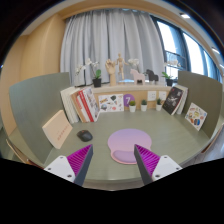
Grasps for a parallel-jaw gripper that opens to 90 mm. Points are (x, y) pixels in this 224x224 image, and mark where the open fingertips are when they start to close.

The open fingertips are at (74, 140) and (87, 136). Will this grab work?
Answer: No

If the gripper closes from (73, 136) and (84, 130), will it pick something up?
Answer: No

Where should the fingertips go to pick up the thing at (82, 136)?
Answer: [[79, 140], [91, 133]]

